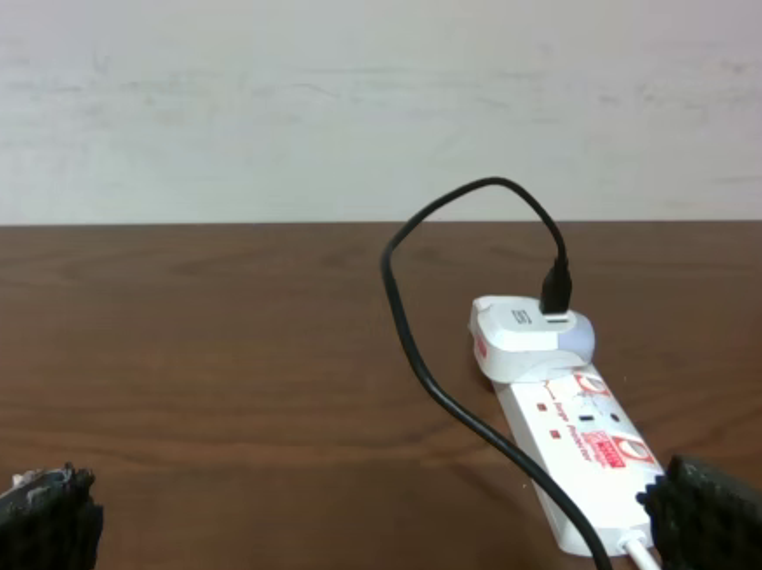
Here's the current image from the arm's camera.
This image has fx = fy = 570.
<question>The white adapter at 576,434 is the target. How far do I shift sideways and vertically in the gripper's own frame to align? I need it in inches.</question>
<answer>4.5 to the right, 4.5 down</answer>
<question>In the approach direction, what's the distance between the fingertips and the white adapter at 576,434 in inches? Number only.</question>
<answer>6.9</answer>
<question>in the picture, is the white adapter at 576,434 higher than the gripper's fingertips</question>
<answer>yes</answer>
